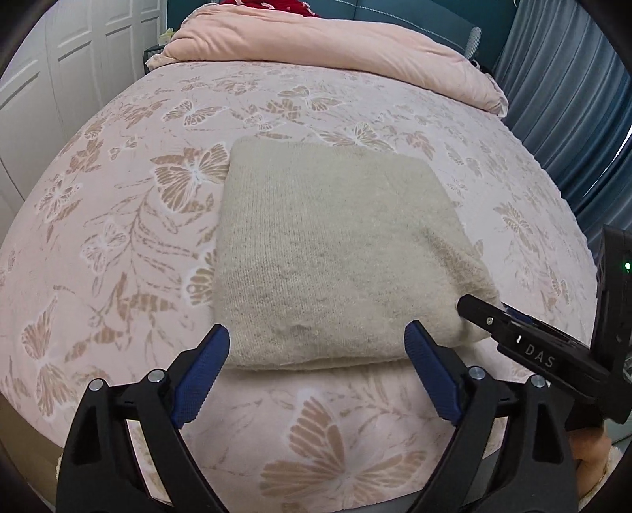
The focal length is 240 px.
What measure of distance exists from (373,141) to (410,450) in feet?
1.516

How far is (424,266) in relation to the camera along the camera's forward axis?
19.2 centimetres

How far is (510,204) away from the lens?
427 millimetres

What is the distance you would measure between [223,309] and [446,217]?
222mm

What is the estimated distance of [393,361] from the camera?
0.200 m

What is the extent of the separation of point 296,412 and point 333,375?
0.144 feet

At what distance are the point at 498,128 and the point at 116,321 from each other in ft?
4.963

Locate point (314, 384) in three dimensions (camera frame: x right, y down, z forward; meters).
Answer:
(-0.001, 0.104, 0.179)

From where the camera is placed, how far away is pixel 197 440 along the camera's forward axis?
5.24 inches

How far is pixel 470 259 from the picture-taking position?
0.192 m

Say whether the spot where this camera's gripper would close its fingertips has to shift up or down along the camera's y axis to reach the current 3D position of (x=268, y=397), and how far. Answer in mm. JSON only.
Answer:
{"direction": "down", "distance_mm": 76}

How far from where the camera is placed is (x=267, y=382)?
17.3 cm

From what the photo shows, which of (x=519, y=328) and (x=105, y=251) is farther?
(x=105, y=251)

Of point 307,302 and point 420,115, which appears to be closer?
point 307,302

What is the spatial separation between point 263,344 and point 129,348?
5.25 inches

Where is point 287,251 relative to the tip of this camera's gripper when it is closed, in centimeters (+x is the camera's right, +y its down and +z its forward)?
(-1.8, -3.8, 3.1)

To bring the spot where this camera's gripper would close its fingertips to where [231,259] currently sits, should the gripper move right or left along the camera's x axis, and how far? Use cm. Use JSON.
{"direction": "left", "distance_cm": 5.6}

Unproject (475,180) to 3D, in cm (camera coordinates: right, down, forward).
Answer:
(35.1, -16.5, 43.0)

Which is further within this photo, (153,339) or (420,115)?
(420,115)

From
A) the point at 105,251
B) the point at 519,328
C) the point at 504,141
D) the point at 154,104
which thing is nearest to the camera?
the point at 519,328

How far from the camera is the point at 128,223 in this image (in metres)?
0.222

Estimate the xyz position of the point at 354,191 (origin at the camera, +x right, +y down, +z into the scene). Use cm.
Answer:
(3.6, -5.9, 21.7)

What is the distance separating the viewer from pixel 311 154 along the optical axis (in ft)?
0.816

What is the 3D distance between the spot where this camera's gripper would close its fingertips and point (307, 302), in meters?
0.021

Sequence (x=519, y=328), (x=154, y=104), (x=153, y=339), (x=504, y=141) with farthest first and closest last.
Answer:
(x=504, y=141) > (x=154, y=104) > (x=153, y=339) > (x=519, y=328)

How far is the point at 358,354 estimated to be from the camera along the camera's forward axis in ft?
0.511

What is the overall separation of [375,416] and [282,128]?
42.4 centimetres
